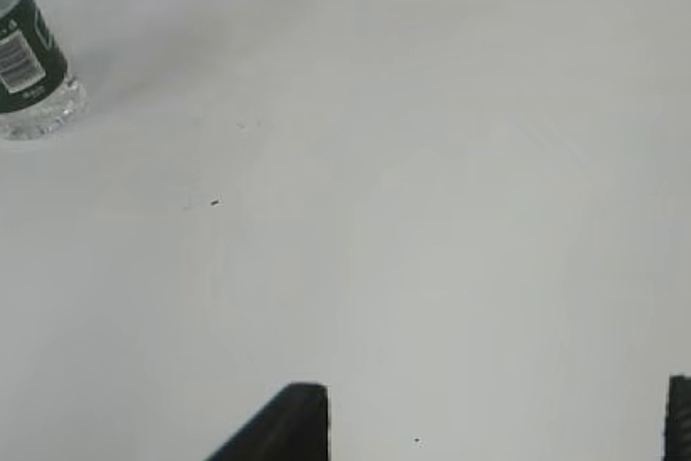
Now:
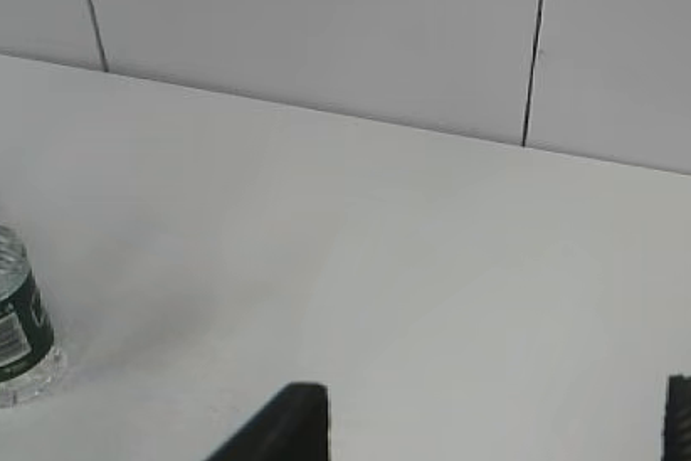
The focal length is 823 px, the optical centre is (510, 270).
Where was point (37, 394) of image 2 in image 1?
[60, 124]
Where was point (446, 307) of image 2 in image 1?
[466, 16]
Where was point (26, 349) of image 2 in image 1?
[40, 72]
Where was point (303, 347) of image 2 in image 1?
[322, 64]
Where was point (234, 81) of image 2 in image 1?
out of view
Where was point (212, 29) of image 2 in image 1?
out of view
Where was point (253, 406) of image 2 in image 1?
[279, 122]
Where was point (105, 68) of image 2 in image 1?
out of view
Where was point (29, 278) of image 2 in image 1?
out of view
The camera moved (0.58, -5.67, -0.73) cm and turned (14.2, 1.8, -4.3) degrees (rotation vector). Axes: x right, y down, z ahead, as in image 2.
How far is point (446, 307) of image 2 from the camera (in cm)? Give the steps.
Same point in image 1: (466, 16)
Lens distortion: small
Without the rotation = (466, 16) rotated by (-14.2, -1.8, 4.3) degrees = (453, 224)
Disparity in y = 224 - 307 = -83 px
Pixels from centre = 224 - 270 = -46 px
Depth = (focal length * move down - pixels from centre * move ahead) / disparity = (823 * (-5.67) - (-46) * (-0.73)) / (-83) = (-4666.41 - 33.58) / (-83) = -4699.99 / (-83) = 56.6 cm
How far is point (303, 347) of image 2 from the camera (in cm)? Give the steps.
Same point in image 1: (322, 64)
Lens distortion: small
Without the rotation = (322, 64) rotated by (-14.2, -1.8, 4.3) degrees = (309, 257)
Disparity in y = 257 - 347 = -90 px
Pixels from centre = 257 - 270 = -13 px
Depth = (focal length * move down - pixels from centre * move ahead) / disparity = (823 * (-5.67) - (-13) * (-0.73)) / (-90) = (-4666.41 - 9.49) / (-90) = -4675.9 / (-90) = 52.0 cm
